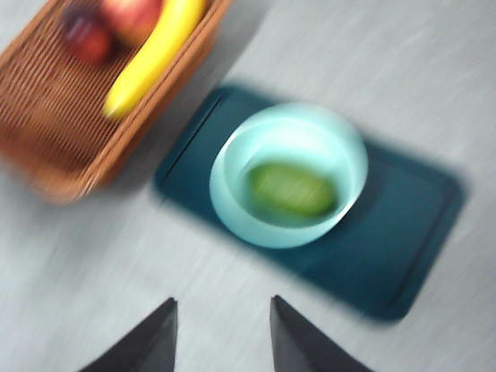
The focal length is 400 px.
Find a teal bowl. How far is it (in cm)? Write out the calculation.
Position in the image: (295, 133)
Edge pixels: (235, 131), (340, 219)
Apparent span = √((340 - 235)² + (219 - 131)²) = 137 px
Actual span ≈ 11.9 cm
Distance from the camera = focal length × actual span / apparent span = 400 × 11.9 / 137 = 34.7 cm
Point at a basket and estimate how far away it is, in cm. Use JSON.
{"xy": [32, 111], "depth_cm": 45.9}
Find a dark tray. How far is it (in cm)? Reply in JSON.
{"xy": [374, 259], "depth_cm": 35.3}
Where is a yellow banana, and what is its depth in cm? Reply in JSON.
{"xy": [180, 18], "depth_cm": 40.4}
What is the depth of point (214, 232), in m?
0.390
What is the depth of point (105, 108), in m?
0.453
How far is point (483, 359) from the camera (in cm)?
31.6
